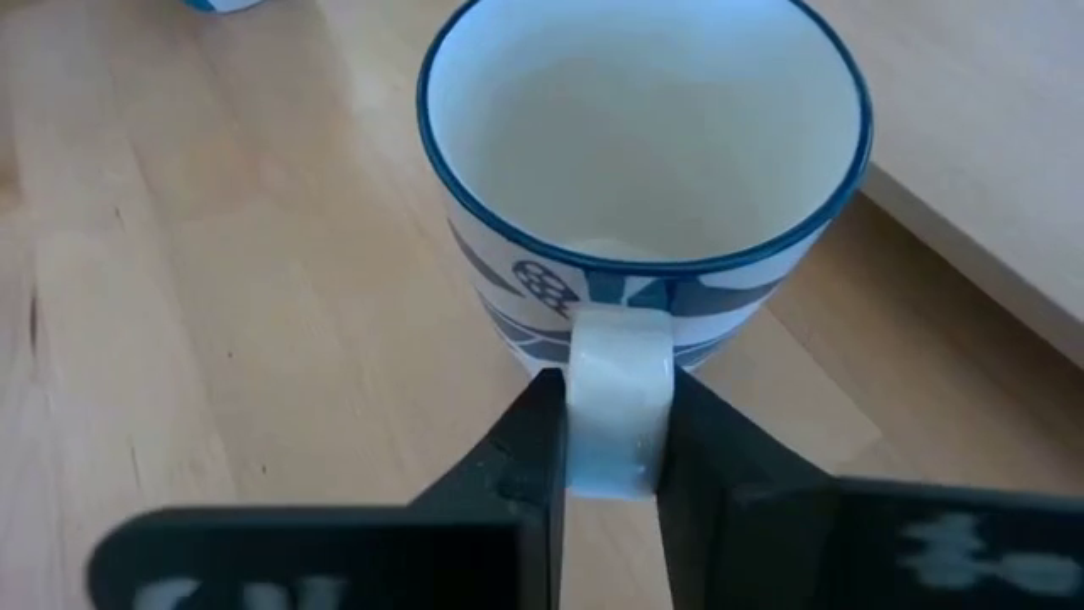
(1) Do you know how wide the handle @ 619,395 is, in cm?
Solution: Roughly 1.6 cm.
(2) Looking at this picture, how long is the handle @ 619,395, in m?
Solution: Roughly 0.032 m.
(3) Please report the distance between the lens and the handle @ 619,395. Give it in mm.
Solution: Roughly 86 mm.
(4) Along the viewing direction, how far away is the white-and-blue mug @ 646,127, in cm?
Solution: Roughly 13.9 cm.
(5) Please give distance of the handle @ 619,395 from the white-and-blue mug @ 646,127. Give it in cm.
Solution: Roughly 8.1 cm.
